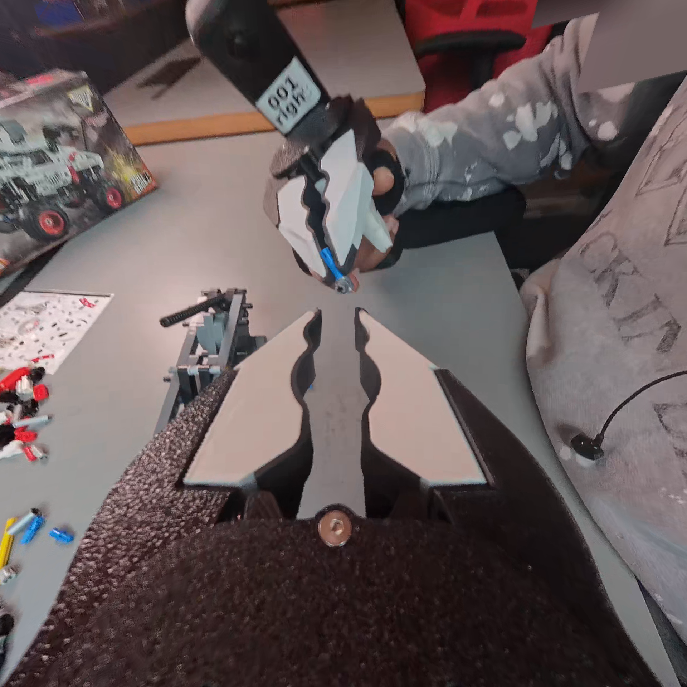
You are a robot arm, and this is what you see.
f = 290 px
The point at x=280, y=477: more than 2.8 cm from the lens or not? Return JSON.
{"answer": true}
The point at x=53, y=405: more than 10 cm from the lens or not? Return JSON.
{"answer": true}
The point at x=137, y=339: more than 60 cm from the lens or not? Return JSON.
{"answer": false}
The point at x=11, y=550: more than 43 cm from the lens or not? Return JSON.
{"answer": false}
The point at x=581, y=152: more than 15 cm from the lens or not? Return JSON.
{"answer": true}
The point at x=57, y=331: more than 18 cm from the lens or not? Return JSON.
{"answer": true}
